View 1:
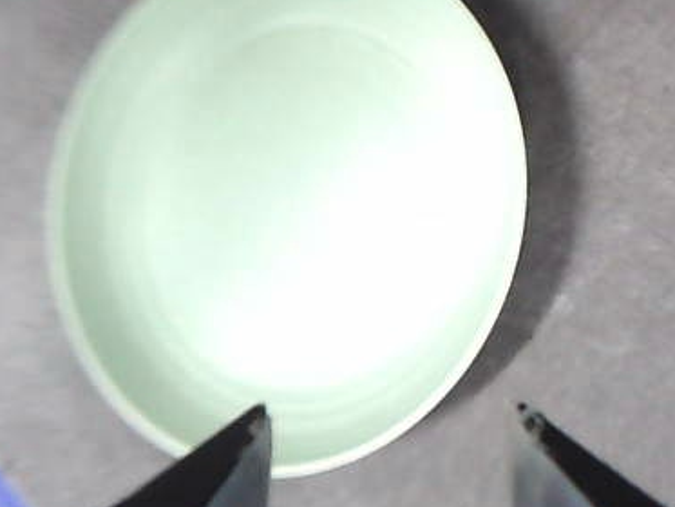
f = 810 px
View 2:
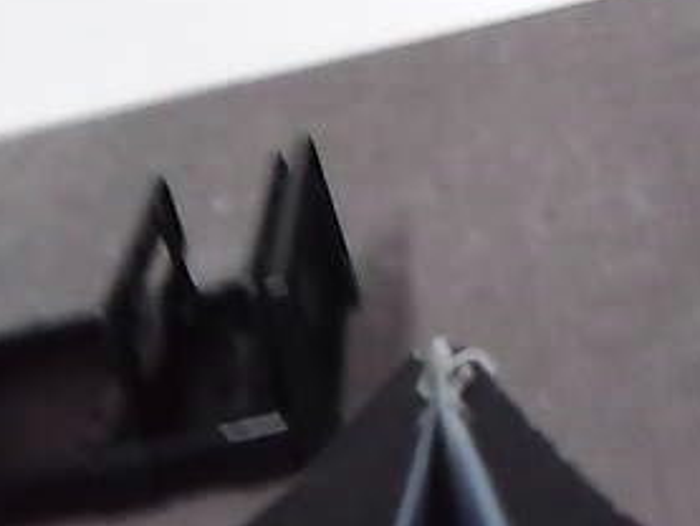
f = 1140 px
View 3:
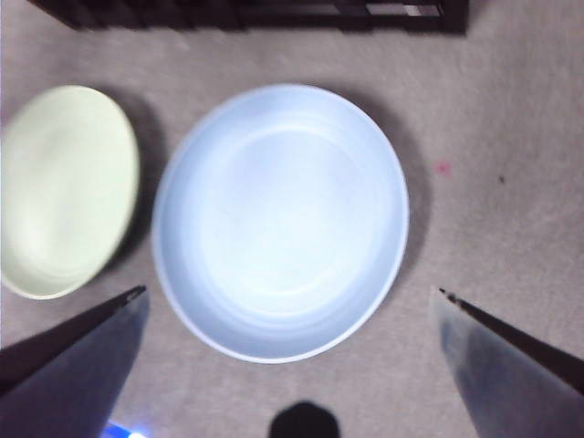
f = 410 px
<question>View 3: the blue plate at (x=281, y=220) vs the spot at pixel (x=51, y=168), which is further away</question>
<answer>Farther: the spot at pixel (x=51, y=168)</answer>
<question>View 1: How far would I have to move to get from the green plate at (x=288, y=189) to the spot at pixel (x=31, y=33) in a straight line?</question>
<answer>About 16.1 centimeters.</answer>
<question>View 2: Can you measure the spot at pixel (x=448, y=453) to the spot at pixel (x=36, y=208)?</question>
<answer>I get 61.7 centimeters.</answer>
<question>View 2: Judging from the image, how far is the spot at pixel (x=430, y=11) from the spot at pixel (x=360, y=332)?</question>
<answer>33.7 centimeters</answer>
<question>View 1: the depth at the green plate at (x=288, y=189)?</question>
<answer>32.6 centimeters, roughly.</answer>
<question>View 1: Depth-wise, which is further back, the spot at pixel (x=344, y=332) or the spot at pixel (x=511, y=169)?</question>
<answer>The spot at pixel (x=344, y=332) lies farther out.</answer>
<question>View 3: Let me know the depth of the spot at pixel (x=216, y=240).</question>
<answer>That's 34.0 centimeters.</answer>
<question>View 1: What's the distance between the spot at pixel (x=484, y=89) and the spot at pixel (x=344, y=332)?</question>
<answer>Around 10.4 centimeters, point to point.</answer>
